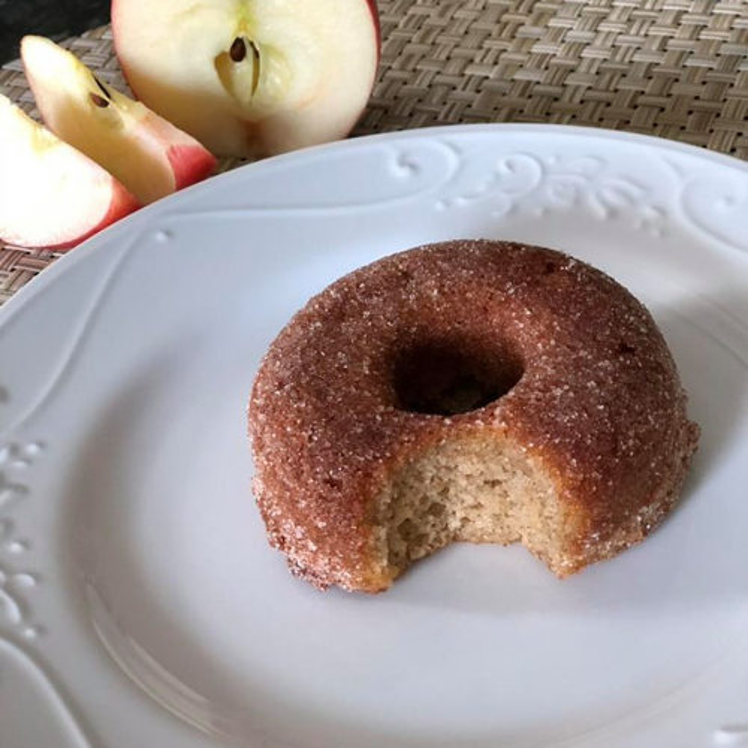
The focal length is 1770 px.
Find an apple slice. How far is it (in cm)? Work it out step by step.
Pixel: (111, 124)
Edges: (21, 56), (192, 183)
Apparent size = sqrt((192 - 21)^2 + (183 - 56)^2) = 213 px
Actual size: about 5.0 cm
Depth = focal length * actual size / apparent size = 1770 * 5.0 / 213 = 41.5 cm
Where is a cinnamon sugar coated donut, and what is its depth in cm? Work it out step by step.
Pixel: (466, 416)
Edges: (255, 443), (681, 389)
Apparent size = sqrt((681 - 255)^2 + (443 - 389)^2) = 429 px
Actual size: about 7.9 cm
Depth = focal length * actual size / apparent size = 1770 * 7.9 / 429 = 32.6 cm
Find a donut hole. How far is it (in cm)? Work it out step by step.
Pixel: (452, 376)
Edges: (394, 382), (522, 370)
Apparent size = sqrt((522 - 394)^2 + (382 - 370)^2) = 129 px
Actual size: about 2.5 cm
Depth = focal length * actual size / apparent size = 1770 * 2.5 / 129 = 34.3 cm
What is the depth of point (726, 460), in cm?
33.7
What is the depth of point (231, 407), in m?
0.362
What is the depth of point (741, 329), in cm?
35.8
